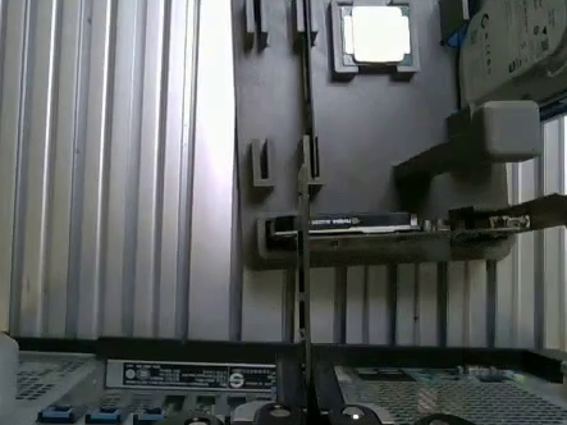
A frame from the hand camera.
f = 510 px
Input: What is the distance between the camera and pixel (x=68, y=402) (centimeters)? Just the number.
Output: 24.8
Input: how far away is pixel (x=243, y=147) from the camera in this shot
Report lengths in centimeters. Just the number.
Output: 37.6
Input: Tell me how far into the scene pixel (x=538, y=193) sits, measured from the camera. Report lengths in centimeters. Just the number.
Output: 41.7
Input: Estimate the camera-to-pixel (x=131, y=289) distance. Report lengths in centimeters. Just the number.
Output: 36.2
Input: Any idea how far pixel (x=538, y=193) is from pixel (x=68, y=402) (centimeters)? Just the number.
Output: 37.6
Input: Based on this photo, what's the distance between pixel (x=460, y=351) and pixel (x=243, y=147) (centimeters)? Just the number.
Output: 21.9
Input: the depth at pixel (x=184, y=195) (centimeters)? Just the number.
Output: 37.3
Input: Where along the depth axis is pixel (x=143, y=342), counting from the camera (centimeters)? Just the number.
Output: 34.5
